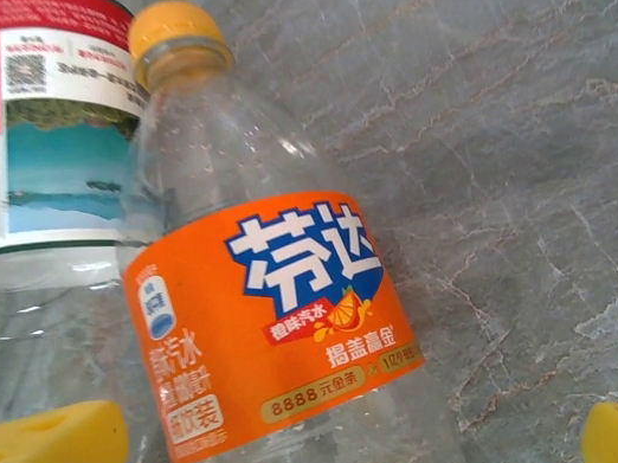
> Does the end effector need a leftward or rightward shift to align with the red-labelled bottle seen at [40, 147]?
left
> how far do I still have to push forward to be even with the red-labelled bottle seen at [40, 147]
about 70 mm
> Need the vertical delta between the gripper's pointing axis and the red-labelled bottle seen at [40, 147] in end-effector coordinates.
up: 40 mm
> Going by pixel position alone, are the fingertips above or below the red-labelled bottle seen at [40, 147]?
below
